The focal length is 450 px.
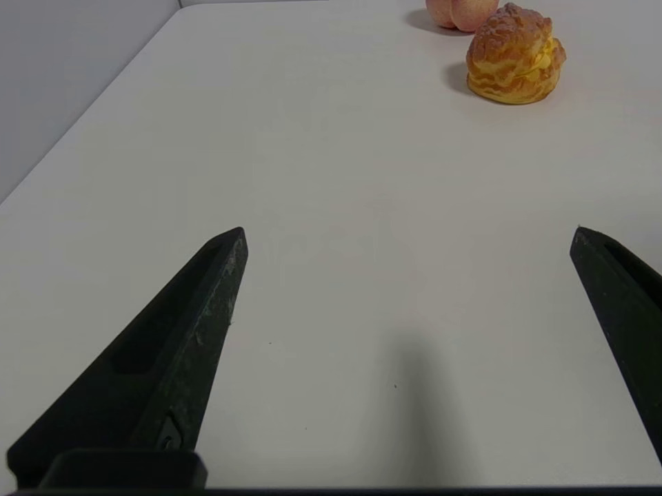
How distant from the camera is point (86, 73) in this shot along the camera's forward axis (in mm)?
394

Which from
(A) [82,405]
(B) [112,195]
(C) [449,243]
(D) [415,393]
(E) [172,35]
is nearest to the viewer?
(A) [82,405]

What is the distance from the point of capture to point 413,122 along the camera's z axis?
33.5 centimetres

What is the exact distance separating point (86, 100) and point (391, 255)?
0.311 m

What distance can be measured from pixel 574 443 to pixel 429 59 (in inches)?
14.00

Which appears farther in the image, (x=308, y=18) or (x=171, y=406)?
(x=308, y=18)

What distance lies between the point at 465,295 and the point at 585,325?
56 millimetres

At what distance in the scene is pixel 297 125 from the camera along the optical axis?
0.345 m

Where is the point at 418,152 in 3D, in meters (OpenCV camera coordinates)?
(0.062, -0.066, 0.306)

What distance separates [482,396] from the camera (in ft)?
0.588

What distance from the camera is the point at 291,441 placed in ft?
0.577

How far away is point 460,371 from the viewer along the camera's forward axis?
0.188 meters

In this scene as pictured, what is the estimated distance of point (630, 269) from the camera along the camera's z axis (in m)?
0.097

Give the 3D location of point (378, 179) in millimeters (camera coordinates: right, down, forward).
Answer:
(31, -45, 289)

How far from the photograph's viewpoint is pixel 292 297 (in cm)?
22.7

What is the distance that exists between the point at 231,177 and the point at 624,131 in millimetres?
281

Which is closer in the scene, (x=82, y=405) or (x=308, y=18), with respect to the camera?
(x=82, y=405)
